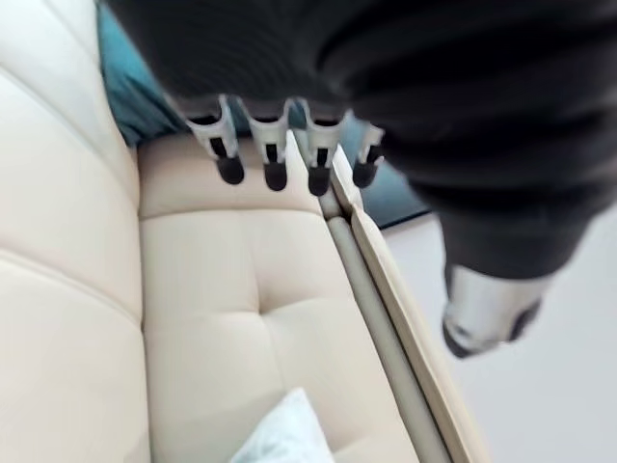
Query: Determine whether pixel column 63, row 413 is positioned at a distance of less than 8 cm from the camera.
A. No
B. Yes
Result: A. No
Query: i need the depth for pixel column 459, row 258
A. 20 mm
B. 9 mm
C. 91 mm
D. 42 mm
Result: C. 91 mm
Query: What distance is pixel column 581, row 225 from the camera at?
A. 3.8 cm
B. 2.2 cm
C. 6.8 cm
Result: C. 6.8 cm
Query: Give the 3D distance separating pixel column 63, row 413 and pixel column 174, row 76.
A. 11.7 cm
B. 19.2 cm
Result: B. 19.2 cm
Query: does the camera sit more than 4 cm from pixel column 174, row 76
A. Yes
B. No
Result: A. Yes
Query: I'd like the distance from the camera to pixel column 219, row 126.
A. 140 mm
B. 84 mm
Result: A. 140 mm
